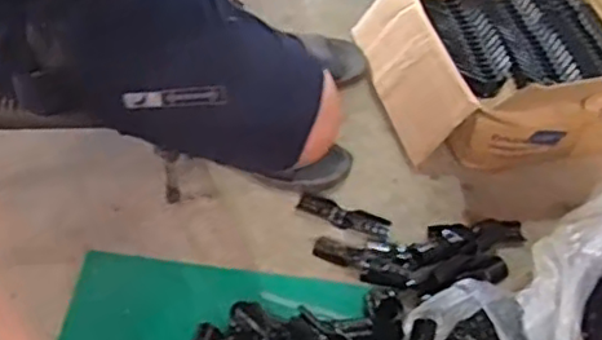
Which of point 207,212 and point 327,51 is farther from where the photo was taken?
point 327,51

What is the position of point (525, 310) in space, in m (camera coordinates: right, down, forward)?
(0.252, 0.157, 0.900)

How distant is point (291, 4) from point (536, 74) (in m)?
0.431

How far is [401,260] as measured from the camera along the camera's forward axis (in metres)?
0.983

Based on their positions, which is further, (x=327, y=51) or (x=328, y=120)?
(x=327, y=51)

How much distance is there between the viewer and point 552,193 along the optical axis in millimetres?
1093

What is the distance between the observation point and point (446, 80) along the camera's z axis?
1059 millimetres

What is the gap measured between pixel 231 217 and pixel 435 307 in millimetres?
286

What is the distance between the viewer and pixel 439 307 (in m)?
0.936

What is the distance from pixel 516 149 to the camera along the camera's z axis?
41.98 inches

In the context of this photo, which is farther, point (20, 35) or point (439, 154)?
point (439, 154)

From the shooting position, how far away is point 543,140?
106.3cm

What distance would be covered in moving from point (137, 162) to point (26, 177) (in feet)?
0.515

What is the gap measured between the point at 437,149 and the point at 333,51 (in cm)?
24.0

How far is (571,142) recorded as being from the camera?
1.064m

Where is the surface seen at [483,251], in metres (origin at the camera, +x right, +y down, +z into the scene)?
(0.231, 0.101, 0.998)

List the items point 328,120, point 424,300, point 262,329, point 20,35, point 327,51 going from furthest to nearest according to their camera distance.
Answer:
point 327,51
point 424,300
point 262,329
point 20,35
point 328,120

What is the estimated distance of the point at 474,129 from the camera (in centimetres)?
105.3

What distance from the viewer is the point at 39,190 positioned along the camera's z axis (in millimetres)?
1024

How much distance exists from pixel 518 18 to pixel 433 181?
308 millimetres

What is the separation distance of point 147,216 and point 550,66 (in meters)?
0.617

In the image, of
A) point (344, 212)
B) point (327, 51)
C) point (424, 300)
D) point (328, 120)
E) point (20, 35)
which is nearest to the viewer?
point (328, 120)

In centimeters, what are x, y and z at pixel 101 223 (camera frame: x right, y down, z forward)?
(-27.6, 7.3, 102.9)
